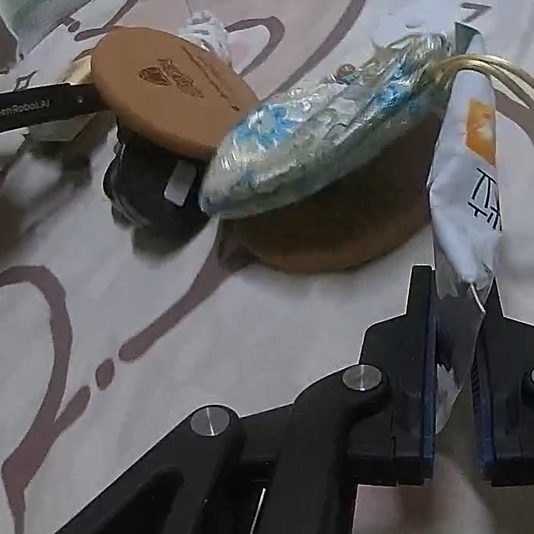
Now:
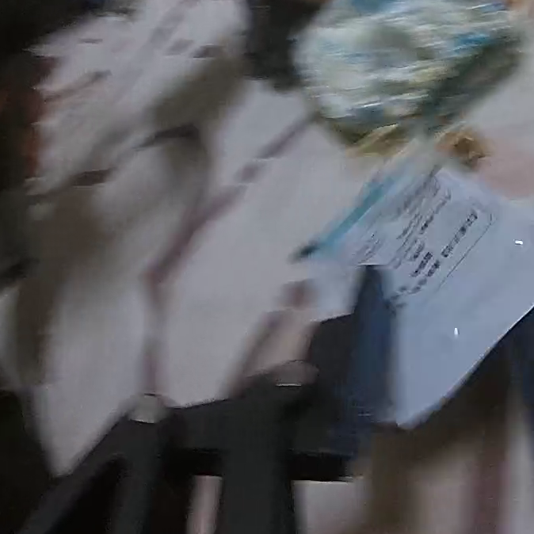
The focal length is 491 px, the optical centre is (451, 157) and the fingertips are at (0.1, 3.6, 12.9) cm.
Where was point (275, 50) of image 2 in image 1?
[144, 210]
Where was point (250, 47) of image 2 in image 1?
[116, 205]
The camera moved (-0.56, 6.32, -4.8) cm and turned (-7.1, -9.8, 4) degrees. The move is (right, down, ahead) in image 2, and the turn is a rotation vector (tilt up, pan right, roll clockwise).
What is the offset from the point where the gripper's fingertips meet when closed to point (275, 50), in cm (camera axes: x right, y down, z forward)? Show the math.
Match in image 1: (144, 210)
Lens distortion: too large to triangulate
Depth: about 24.5 cm
Right of the camera: about -9.4 cm
Down from the camera: about -5.7 cm
From the fingertips = (right, down, depth) - fingertips = (-9.4, -5.7, 24.5) - (0.1, 3.6, 12.9) = (-9.5, -9.3, 11.6) cm
Between the fingers? no
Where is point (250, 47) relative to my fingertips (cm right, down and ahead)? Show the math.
Match in image 1: (116, 205)
Lens distortion: too large to triangulate
Depth: about 27.3 cm
Right of the camera: about -12.1 cm
Down from the camera: about -6.6 cm
From the fingertips = (right, down, depth) - fingertips = (-12.1, -6.6, 27.3) - (0.1, 3.6, 12.9) = (-12.2, -10.2, 14.4) cm
Between the fingers? no
